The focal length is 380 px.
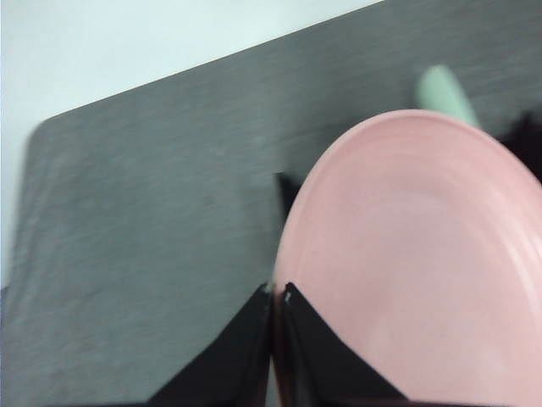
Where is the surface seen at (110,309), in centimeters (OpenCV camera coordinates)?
(-24.2, 15.3, 55.9)

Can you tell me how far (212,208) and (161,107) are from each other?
244 millimetres

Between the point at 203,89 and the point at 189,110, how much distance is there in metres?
0.05

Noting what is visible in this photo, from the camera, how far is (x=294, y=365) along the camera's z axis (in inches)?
3.80

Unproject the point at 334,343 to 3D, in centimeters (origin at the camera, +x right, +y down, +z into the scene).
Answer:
(1.2, 3.1, 8.5)

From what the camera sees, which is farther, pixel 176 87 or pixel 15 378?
pixel 176 87

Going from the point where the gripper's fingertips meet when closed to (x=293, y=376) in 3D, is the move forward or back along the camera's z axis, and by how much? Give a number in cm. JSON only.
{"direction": "back", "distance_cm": 2.5}

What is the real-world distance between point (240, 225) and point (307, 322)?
476mm

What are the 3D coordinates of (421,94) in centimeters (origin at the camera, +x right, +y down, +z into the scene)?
(21.7, -16.6, 58.4)

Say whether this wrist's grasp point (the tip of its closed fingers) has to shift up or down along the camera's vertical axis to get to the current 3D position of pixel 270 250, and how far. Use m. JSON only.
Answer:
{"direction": "down", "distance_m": 0.035}

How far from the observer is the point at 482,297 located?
0.17 metres

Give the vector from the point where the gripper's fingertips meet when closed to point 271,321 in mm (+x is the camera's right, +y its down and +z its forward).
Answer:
(-3, 3, -15)

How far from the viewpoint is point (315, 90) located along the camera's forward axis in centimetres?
63.6

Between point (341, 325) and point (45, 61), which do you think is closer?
point (341, 325)

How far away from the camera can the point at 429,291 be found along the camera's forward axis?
16.1 centimetres

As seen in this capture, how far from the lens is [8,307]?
595 mm

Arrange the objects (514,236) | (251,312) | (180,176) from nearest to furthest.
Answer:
(251,312) < (514,236) < (180,176)

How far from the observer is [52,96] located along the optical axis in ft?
2.38

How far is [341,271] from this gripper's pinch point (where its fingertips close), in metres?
0.03

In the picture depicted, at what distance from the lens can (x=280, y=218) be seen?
1.820 feet

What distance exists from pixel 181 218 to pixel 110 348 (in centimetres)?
20.5

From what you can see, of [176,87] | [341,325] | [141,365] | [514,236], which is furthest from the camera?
[176,87]

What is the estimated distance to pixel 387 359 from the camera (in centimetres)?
14.6

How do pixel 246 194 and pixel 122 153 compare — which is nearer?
pixel 246 194

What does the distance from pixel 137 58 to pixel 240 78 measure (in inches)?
7.22

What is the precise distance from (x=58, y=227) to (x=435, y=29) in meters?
0.70

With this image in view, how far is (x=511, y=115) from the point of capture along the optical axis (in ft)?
1.76
